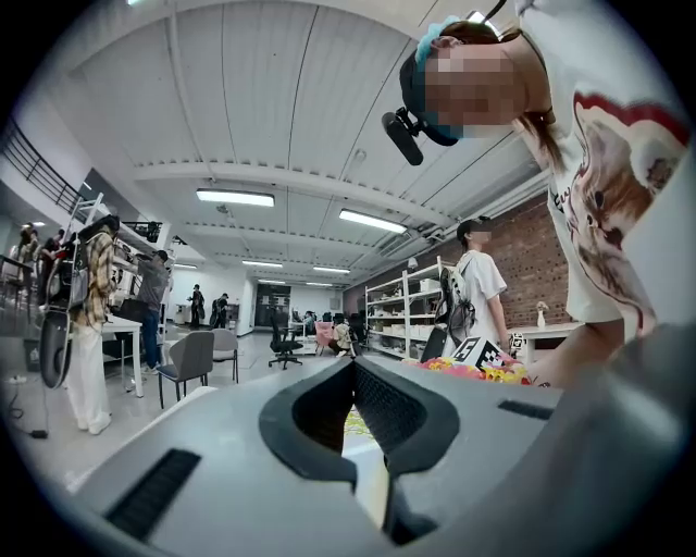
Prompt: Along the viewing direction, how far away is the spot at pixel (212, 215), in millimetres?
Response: 2842 millimetres

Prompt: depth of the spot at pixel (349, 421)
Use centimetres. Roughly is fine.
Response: 29 centimetres

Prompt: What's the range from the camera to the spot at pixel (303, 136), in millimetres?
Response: 1534 millimetres

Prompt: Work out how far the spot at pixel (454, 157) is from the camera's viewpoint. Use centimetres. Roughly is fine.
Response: 167 centimetres

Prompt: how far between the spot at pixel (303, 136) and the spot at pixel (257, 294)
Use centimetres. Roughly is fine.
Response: 506 centimetres

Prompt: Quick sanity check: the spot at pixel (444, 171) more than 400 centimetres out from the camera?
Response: no

